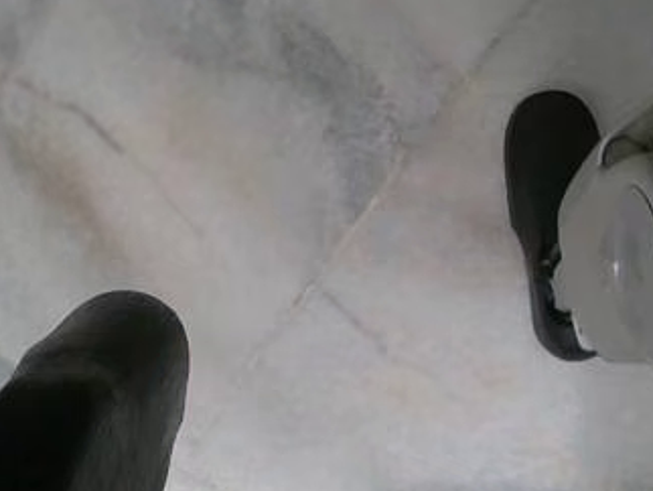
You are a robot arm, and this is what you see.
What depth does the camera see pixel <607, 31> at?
about 21.8 in

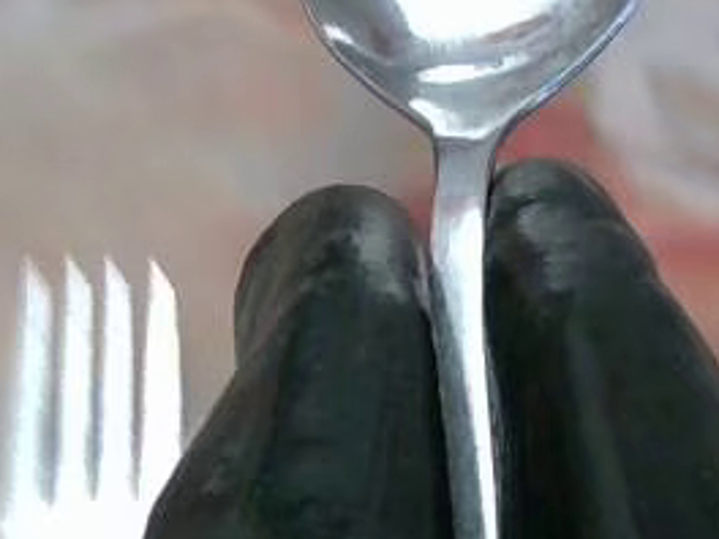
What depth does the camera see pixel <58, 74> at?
about 10.0 in

